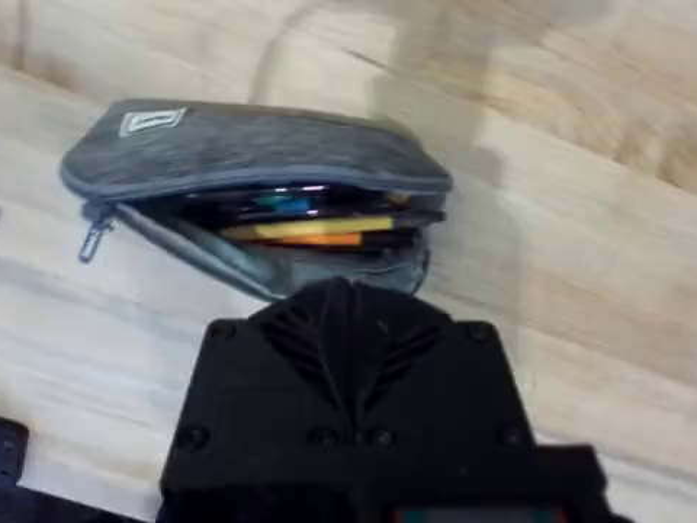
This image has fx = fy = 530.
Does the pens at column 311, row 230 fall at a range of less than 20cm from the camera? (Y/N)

N

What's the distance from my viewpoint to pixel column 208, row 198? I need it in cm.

33.6cm

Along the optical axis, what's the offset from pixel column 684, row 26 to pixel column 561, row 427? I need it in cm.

11.9cm

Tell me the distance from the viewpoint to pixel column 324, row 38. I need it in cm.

33.7cm

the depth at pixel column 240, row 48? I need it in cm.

34.0cm

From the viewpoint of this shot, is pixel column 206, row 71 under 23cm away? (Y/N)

N

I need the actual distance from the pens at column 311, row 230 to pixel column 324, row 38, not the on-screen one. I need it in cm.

12.3cm

